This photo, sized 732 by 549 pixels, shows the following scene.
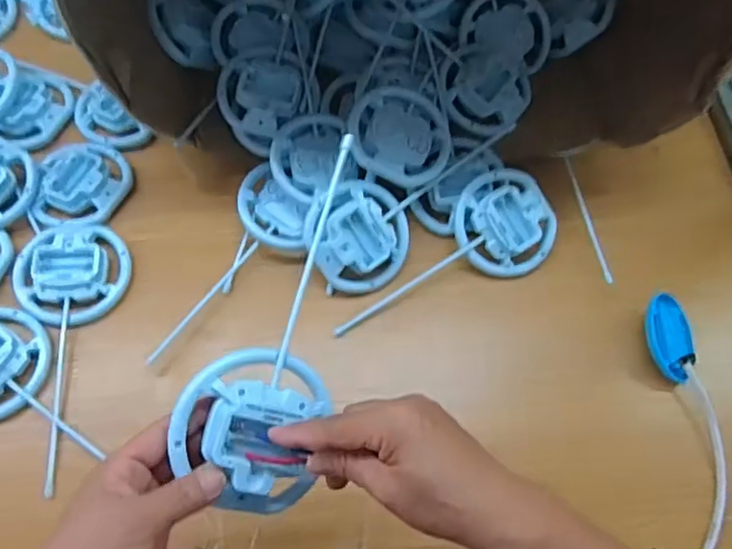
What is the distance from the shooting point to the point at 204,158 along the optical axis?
0.640 m

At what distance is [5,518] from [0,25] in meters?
0.566

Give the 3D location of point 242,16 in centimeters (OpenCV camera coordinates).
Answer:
(-13.6, -28.3, 67.4)

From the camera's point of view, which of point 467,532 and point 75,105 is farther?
point 75,105

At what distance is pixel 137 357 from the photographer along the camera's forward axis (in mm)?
584

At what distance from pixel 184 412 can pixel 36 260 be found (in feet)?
1.021

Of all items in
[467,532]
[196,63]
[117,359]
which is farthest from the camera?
[196,63]

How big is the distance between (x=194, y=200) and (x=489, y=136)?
315mm

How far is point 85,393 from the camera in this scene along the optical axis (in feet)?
1.842

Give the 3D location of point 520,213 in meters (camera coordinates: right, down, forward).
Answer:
(0.150, -0.059, 0.595)

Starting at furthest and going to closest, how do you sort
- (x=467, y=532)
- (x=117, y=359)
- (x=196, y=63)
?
(x=196, y=63), (x=117, y=359), (x=467, y=532)

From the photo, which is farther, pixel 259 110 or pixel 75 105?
pixel 75 105

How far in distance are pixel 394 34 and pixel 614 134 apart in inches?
10.23

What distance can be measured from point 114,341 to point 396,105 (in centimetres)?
35.8

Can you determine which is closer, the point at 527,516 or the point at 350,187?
the point at 527,516

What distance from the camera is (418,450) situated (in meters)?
0.324

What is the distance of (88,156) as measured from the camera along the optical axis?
0.642 m

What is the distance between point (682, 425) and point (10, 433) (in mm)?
615

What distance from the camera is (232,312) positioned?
59.6 centimetres

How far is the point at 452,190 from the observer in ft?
2.038

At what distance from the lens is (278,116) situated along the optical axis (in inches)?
24.59

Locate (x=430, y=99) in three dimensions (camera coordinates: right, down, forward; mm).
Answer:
(67, -182, 639)

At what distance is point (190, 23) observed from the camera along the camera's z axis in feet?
2.149
